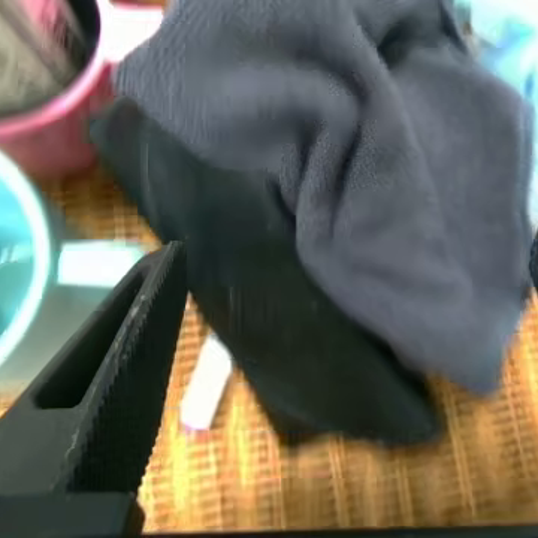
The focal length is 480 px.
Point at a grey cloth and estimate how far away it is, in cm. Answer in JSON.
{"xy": [331, 94], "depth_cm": 12.5}
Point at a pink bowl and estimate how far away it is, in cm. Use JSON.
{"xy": [41, 135], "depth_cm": 18.1}
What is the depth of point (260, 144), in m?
0.131
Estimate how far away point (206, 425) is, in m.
0.203
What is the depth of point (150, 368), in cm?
9.5
